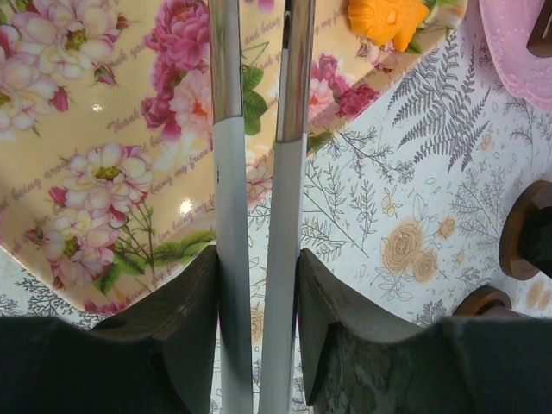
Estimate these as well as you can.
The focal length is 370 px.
Which vertical rule-of-thirds line is the fish-shaped orange cake farther from: left or right? Return JSON.
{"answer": "left"}

Would the fish-shaped orange cake be in the half of this photo touching the neighbouring image if the neighbour went on the right? Return JSON.
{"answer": "yes"}

